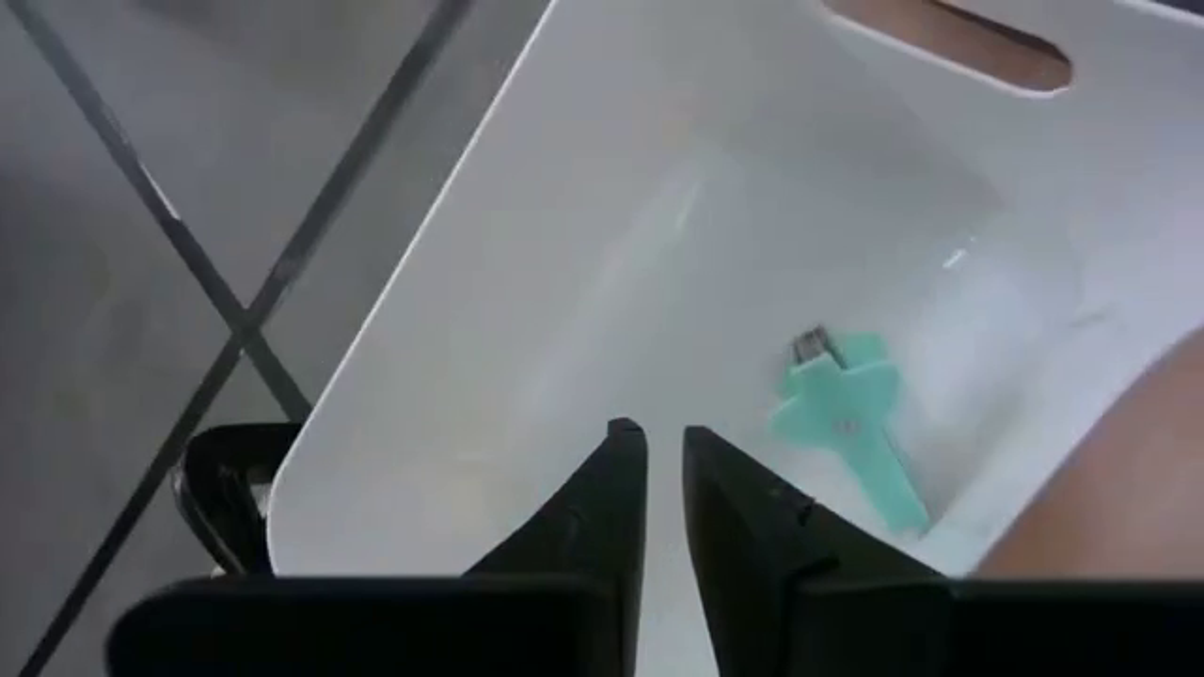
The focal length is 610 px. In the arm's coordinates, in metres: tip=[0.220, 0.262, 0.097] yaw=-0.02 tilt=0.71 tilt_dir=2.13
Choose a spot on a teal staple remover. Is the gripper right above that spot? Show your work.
Teal staple remover: at (851, 418)
Where the gripper would land: (778, 467)
Error right in the picture ~ 0.025 m
Error up in the picture ~ 0.015 m
Picture right, in the arm's axes = (cos(yaw), sin(yaw)) = (cos(-0.02), sin(-0.02)) = (1.000, -0.020)
Picture up, in the arm's axes = (-sin(yaw), cos(yaw)) = (0.020, 1.000)
Move = error right * picture right + error up * picture up = 0.025 * (1.000, -0.020) + 0.015 * (0.020, 1.000) = (0.025, 0.014) m
Goal = tip + move = (0.220, 0.262) + (0.025, 0.014) = (0.245, 0.276) m
Distance to move = sqrt(0.025**2 + 0.014**2) = 0.029 m
Lined up (within 0.02 m)? 0.029 >= 0.02, so no
